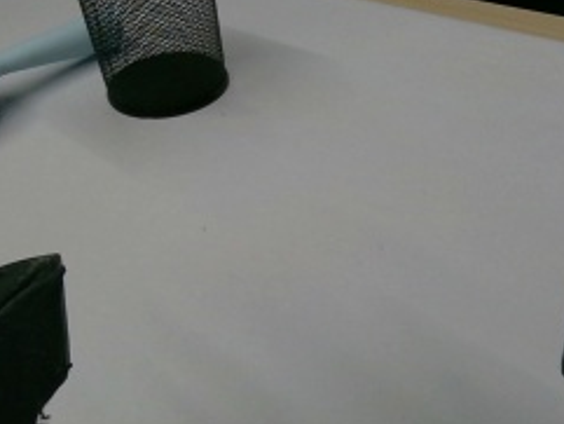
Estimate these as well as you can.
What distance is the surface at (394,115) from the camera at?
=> 12.1 in
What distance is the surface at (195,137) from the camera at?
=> 12.0 in
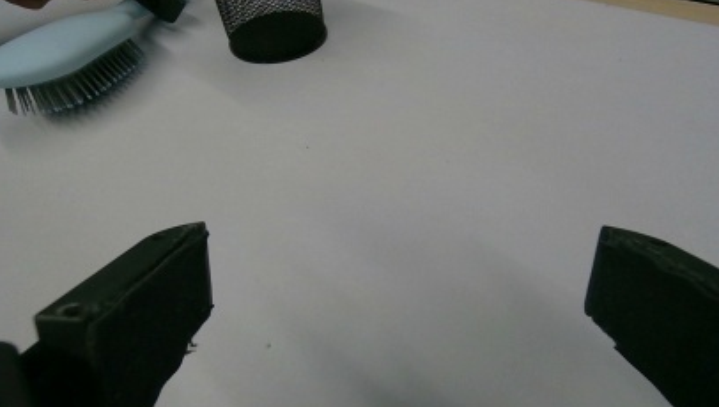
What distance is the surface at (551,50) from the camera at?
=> 11.1 in
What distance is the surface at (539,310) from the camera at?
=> 6.1 in
